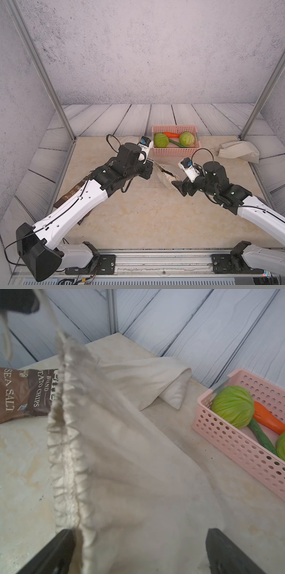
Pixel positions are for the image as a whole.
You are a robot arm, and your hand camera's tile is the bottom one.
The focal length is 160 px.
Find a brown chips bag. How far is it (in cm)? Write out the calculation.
Location: (4, 395)
Edges: (7, 421), (7, 368)
Apparent size = 421 − 368 = 53 px
Physical size ≈ 13.7 cm
Depth = focal length × physical size ÷ apparent size = 160 × 13.7 ÷ 53 = 41.4 cm
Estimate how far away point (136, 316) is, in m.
0.597
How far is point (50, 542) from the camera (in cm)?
8.1
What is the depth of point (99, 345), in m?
0.612
